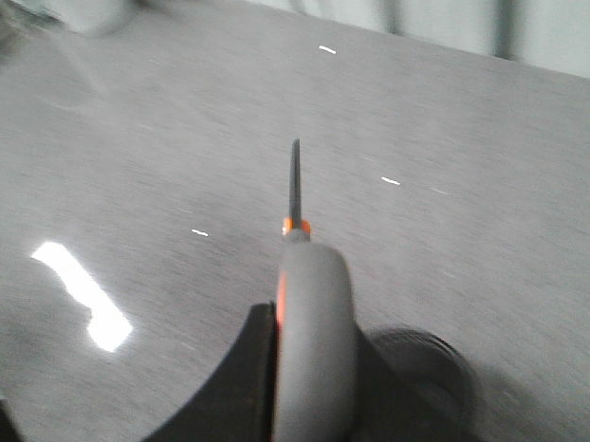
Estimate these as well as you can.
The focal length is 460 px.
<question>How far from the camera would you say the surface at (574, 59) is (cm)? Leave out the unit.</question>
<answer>50.2</answer>
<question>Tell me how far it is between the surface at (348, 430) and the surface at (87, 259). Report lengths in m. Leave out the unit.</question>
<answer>0.576</answer>
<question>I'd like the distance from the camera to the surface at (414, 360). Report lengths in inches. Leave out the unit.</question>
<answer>12.9</answer>
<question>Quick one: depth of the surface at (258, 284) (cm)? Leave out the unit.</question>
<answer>47.8</answer>
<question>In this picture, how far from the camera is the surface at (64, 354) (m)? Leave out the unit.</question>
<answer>0.499</answer>
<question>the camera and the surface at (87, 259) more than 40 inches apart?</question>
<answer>no</answer>
